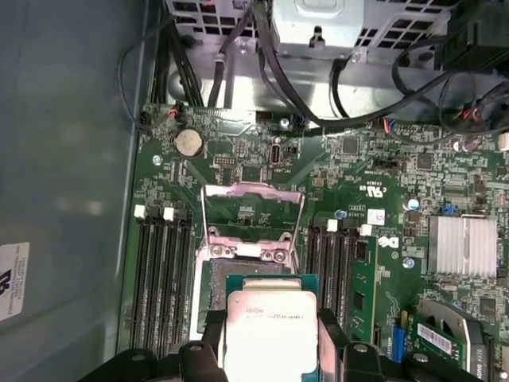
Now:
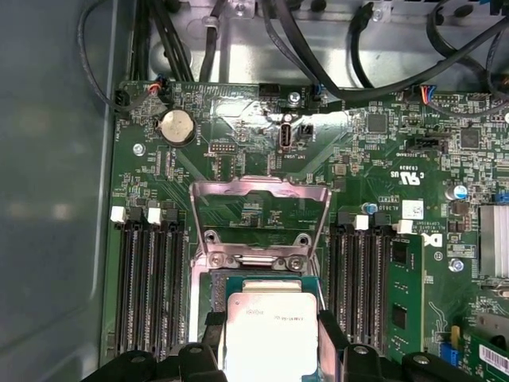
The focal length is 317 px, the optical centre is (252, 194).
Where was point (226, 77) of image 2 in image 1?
[230, 103]
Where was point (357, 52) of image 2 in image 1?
[337, 88]
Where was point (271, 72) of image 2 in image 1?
[267, 100]
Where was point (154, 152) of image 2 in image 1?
[169, 162]
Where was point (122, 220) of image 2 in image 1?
[143, 216]
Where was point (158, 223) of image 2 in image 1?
[171, 219]
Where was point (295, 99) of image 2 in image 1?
[285, 124]
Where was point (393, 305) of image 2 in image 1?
[355, 292]
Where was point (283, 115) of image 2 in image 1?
[274, 137]
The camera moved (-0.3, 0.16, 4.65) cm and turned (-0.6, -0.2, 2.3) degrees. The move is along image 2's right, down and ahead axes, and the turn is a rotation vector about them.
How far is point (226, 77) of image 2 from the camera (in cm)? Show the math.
Same point in image 1: (230, 103)
Lens distortion: small
Corrected for the turn = (230, 103) rotated by (0.6, 0.2, -2.3) degrees = (227, 100)
Parallax in y = 100 - 77 = 23 px
Pixels from centre = 100 - 194 = -94 px
Depth = (focal length * move down - pixels from centre * move ahead) / parallax = (317 * 0.16 - (-94) * 4.65) / 23 = (50.72 - (-437.1)) / 23 = 487.82 / 23 = 21.2 cm
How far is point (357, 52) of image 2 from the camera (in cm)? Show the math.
Same point in image 1: (337, 88)
Lens distortion: small
Corrected for the turn = (337, 88) rotated by (0.6, 0.2, -2.3) degrees = (334, 81)
Parallax in y = 81 - 52 = 29 px
Pixels from centre = 81 - 194 = -113 px
Depth = (focal length * move down - pixels from centre * move ahead) / parallax = (317 * 0.16 - (-113) * 4.65) / 29 = (50.72 - (-525.45)) / 29 = 576.17 / 29 = 19.9 cm
